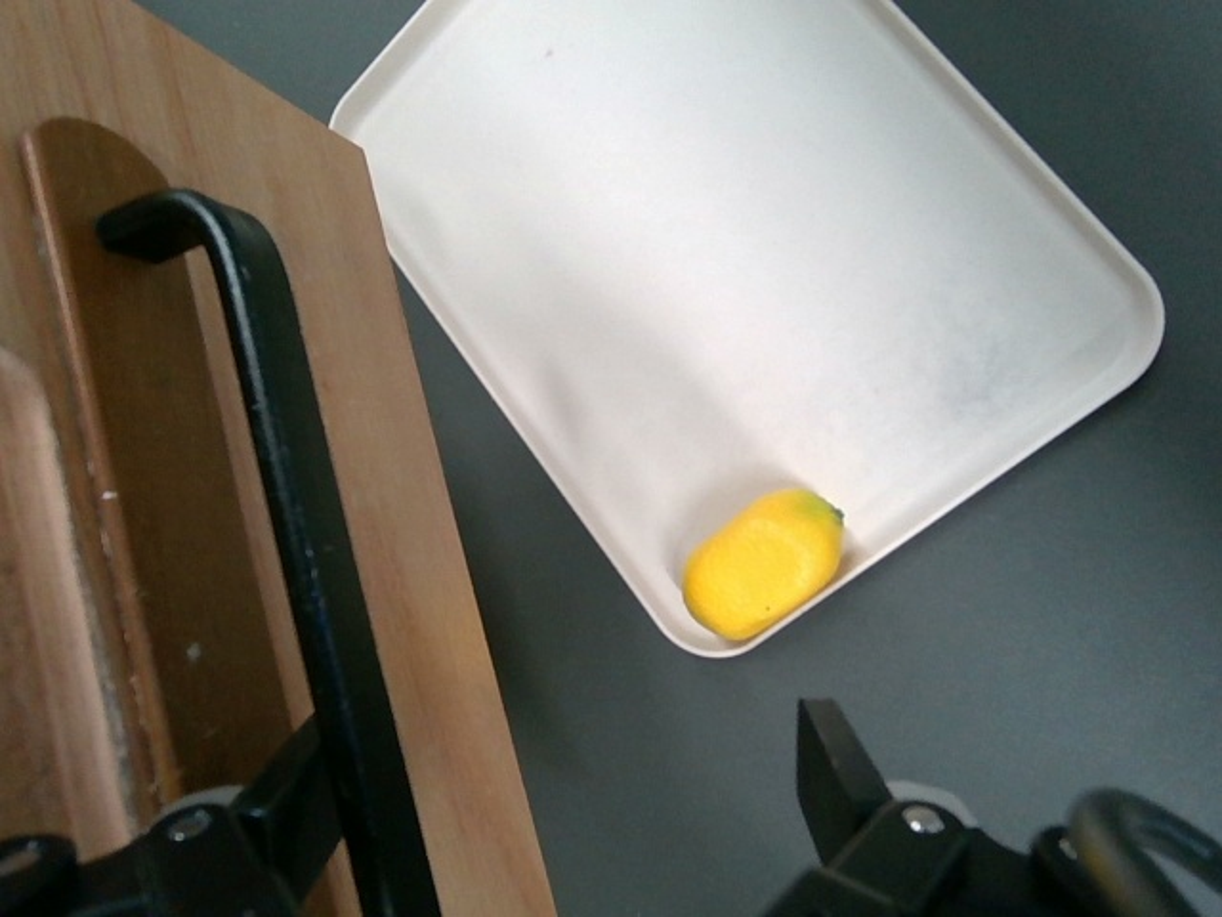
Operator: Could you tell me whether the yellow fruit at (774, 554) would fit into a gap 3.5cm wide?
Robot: No.
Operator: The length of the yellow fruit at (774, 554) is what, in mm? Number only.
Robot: 79
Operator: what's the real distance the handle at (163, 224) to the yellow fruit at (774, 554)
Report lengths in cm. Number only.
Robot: 25.5
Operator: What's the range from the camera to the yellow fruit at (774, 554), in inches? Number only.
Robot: 12.7
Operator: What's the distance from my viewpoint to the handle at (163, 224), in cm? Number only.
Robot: 13.6
